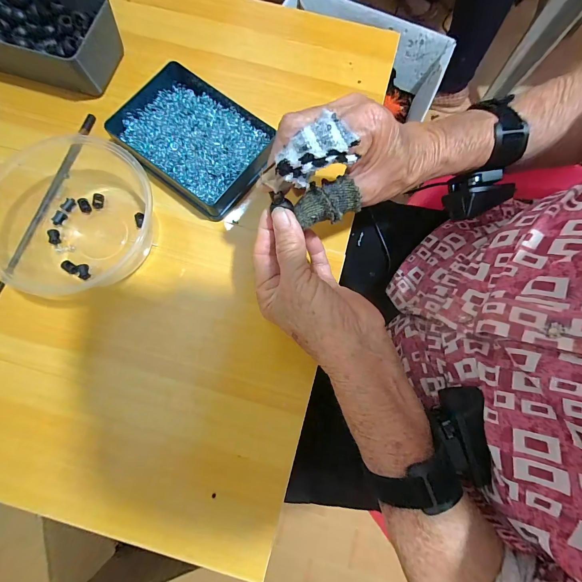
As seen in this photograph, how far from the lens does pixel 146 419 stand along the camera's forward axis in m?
0.275

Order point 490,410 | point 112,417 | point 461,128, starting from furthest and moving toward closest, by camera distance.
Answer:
point 112,417
point 461,128
point 490,410

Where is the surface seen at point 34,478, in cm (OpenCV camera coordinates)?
(-22.2, 16.2, 26.2)

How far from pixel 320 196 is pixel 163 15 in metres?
0.357

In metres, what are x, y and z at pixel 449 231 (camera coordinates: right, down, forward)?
(0.181, -0.068, 0.346)

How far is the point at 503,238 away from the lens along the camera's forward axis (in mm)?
257

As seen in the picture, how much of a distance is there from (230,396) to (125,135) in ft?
0.934

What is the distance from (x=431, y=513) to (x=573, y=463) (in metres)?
0.086

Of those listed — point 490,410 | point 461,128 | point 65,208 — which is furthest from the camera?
point 65,208

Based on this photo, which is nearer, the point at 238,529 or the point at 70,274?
the point at 238,529

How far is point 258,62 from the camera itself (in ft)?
1.175

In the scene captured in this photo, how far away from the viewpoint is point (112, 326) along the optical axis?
0.954 ft

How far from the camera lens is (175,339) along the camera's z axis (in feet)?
0.955

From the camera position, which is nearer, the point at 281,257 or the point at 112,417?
the point at 281,257

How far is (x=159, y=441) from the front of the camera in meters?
0.271

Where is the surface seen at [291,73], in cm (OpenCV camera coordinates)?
(0.1, -25.6, 35.6)

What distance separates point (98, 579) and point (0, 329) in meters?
0.482

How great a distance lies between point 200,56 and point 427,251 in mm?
354

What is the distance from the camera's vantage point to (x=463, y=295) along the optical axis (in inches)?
10.49

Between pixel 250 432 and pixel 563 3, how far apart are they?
1.068m

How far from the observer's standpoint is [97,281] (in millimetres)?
298

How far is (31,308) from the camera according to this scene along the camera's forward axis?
29.2cm
